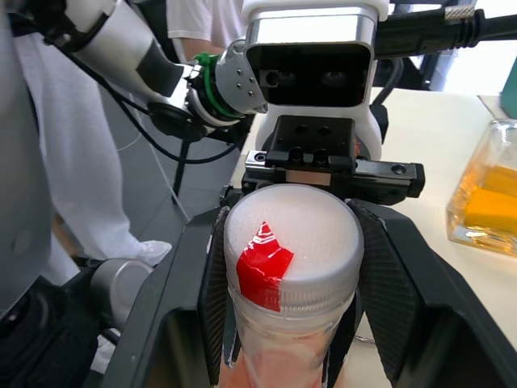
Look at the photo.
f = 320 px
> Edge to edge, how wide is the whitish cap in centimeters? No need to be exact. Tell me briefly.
roughly 3 centimeters
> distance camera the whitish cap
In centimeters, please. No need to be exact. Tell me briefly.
The depth is 8 centimeters.
